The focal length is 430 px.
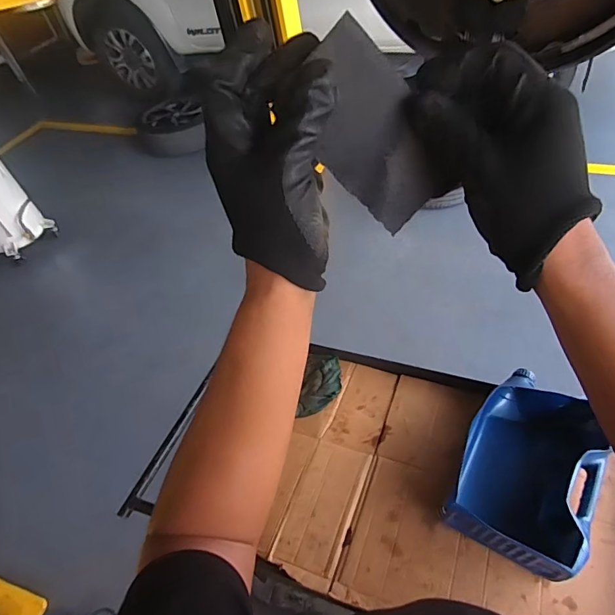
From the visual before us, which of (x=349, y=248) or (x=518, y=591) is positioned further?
(x=349, y=248)

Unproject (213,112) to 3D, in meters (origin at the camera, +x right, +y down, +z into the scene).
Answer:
(-0.058, -0.122, 0.286)

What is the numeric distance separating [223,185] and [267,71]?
8.2 centimetres

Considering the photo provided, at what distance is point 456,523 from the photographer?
2.153 ft

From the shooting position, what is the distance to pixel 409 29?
0.350 meters

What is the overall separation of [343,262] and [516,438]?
1.525 metres

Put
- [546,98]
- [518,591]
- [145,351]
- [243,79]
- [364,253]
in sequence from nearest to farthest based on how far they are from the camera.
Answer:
[546,98] → [243,79] → [518,591] → [364,253] → [145,351]

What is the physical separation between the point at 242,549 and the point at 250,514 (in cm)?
2.9

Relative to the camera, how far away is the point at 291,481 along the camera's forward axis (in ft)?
2.582

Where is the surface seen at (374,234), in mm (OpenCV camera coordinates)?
(320, -340, 2045)

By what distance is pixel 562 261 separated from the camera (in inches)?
9.33

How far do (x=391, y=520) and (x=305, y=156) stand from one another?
666mm

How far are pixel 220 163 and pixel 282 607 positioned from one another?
150.2 cm

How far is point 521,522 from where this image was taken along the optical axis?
0.688 metres

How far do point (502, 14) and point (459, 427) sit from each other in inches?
26.06

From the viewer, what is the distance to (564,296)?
0.799 ft

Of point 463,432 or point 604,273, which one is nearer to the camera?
point 604,273

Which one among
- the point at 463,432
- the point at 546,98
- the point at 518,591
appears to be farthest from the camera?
the point at 463,432

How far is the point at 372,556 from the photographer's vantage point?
688 mm

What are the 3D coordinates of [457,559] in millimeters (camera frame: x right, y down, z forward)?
(246, 414, 662)

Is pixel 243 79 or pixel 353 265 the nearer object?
pixel 243 79

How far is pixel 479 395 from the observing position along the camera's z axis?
0.812 m

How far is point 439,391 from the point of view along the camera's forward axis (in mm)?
852
